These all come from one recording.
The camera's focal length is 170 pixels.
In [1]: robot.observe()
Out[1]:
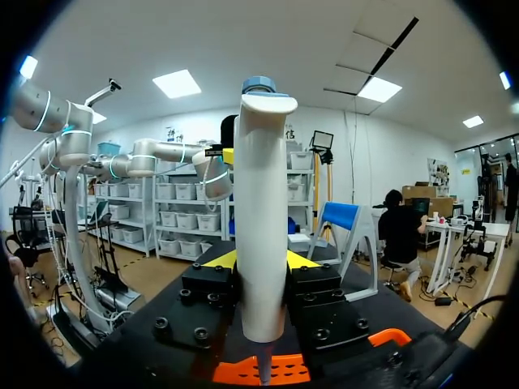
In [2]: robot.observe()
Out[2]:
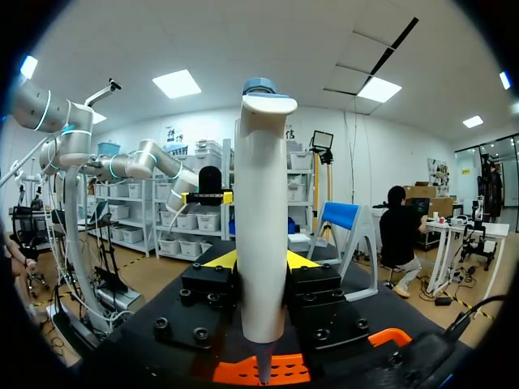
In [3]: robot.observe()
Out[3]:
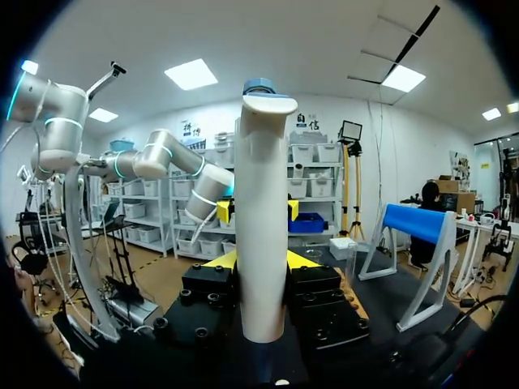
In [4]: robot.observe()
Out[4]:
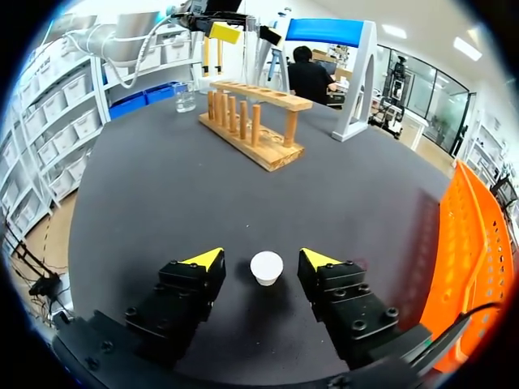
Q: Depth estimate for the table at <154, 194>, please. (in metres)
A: 0.18
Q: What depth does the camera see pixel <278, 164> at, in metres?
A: 0.22
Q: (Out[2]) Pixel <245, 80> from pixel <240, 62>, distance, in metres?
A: 0.40
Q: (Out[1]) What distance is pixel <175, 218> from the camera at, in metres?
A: 2.30
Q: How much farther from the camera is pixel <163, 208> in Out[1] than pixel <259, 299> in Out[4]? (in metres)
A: 2.62
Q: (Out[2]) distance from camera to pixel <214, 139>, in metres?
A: 2.79
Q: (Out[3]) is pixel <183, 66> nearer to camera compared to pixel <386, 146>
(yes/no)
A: Yes.
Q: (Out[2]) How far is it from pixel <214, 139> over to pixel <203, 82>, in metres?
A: 1.03
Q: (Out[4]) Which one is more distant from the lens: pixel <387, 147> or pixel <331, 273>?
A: pixel <387, 147>
